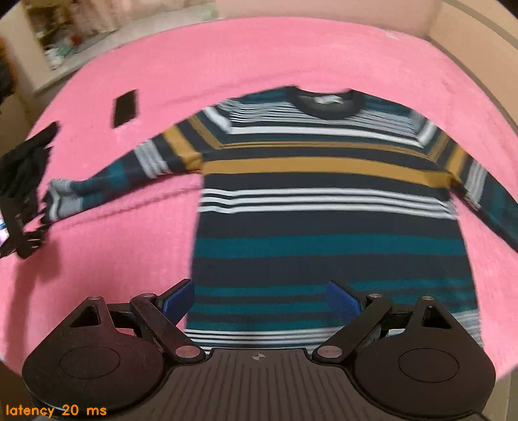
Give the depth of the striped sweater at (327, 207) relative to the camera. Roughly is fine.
The range from the camera to the striped sweater at (327, 207) is 338 millimetres.

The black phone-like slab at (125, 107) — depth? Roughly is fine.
From the viewpoint of this photo, the black phone-like slab at (125, 107) is 530 millimetres away.

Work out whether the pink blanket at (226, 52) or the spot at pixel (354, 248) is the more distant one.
Checking the pink blanket at (226, 52) against the spot at pixel (354, 248), the farther from the camera turns out to be the pink blanket at (226, 52).

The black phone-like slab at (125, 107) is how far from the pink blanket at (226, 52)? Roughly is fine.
The actual distance between the pink blanket at (226, 52) and the black phone-like slab at (125, 107) is close to 364 millimetres.

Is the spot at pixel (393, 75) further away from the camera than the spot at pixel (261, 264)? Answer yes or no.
Yes.

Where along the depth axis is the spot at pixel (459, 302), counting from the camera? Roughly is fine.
The z-distance from the camera to the spot at pixel (459, 302) is 259 millimetres.

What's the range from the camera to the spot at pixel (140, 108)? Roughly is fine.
The spot at pixel (140, 108) is at a depth of 517 millimetres.

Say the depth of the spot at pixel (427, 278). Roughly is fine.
The range from the camera to the spot at pixel (427, 278) is 281 millimetres.

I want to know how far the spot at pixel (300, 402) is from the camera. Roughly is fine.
Seen from the camera, the spot at pixel (300, 402) lies at a depth of 41 millimetres.

